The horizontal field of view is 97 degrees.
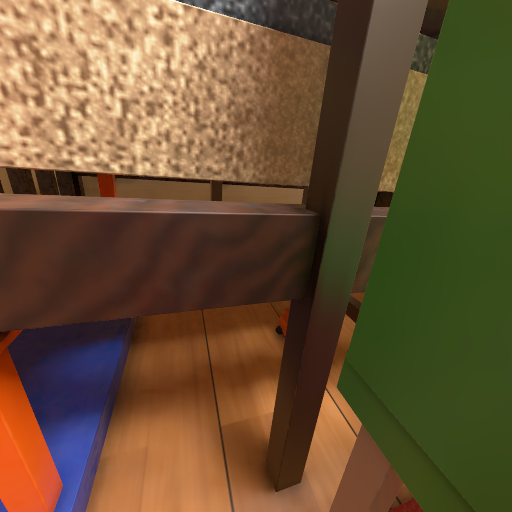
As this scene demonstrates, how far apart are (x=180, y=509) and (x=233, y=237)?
46.2cm

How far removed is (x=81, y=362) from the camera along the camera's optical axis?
20.97 inches

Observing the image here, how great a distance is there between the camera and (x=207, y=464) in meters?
0.42

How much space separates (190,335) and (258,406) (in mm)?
311

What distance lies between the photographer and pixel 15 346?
1.839 feet

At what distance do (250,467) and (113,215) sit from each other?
0.50 metres

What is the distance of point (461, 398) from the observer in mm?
114

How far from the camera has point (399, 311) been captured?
14.5cm

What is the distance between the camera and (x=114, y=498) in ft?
1.21

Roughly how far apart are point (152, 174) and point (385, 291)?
0.854 ft

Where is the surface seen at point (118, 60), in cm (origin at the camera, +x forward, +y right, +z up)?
(21.5, -13.1, 18.7)

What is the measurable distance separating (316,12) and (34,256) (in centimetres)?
38.5

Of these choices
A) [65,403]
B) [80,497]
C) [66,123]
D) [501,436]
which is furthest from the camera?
[65,403]

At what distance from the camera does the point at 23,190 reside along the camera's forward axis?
1081 millimetres

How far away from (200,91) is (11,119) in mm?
177

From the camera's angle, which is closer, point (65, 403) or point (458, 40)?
point (458, 40)

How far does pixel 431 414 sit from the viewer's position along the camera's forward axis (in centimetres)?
12.8

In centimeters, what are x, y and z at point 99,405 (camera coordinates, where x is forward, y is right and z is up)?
(44.4, -30.9, -29.5)

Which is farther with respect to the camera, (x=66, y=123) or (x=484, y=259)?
(x=66, y=123)

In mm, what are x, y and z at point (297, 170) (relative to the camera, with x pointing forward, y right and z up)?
(308, 57, 117)

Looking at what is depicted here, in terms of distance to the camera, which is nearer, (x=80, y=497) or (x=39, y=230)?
(x=39, y=230)

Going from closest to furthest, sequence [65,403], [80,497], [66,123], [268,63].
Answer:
[66,123], [268,63], [80,497], [65,403]

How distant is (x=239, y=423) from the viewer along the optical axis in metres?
0.49
